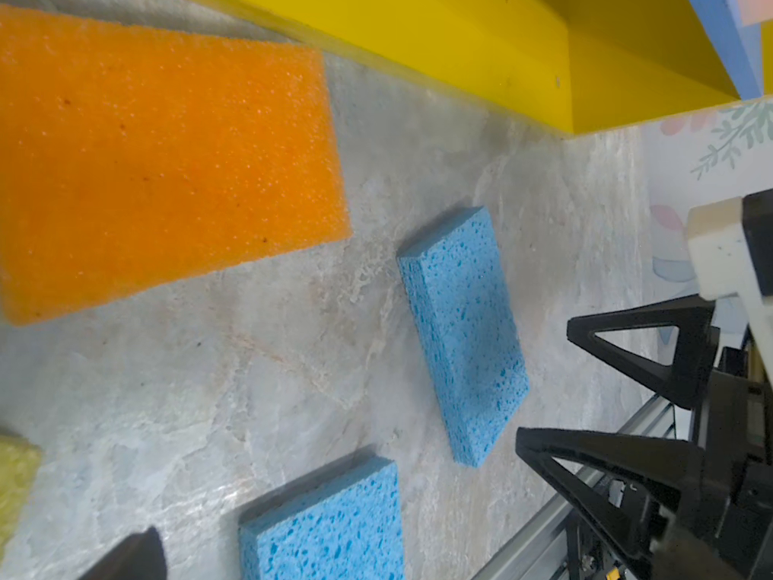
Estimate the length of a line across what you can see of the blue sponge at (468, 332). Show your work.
Actual span ≈ 12.5 cm
Opposite edges: (440, 224), (497, 440)
Span in pixels = √((497 - 440)² + (440 - 224)²) = 223 px
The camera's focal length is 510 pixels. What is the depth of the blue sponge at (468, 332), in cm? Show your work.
Distance from the camera = focal length × actual span / span in pixels = 510 × 12.5 / 223 = 28.6 cm
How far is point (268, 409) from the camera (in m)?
0.20
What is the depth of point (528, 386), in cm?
33.9
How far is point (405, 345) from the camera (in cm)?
26.3
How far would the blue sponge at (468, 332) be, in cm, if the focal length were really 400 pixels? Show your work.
Distance from the camera = focal length × actual span / span in pixels = 400 × 12.5 / 223 = 22.4 cm
